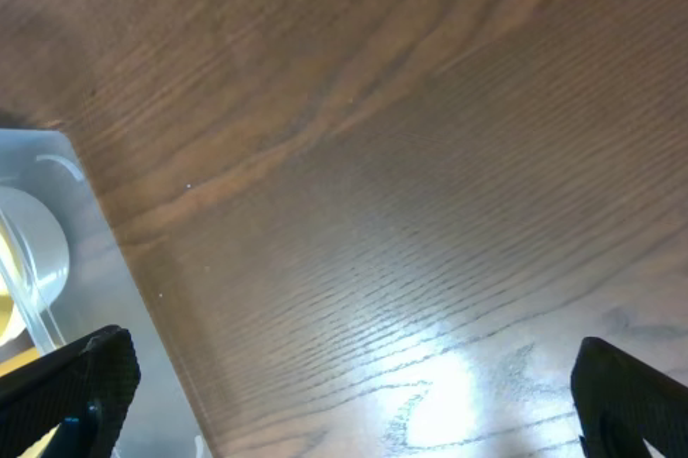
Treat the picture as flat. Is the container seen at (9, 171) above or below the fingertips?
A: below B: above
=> B
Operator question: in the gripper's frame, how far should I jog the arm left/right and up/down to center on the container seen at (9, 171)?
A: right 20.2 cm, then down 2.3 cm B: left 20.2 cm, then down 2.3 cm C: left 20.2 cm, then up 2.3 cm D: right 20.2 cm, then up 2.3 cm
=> B
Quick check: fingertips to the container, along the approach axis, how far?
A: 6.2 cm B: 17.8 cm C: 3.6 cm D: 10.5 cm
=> B
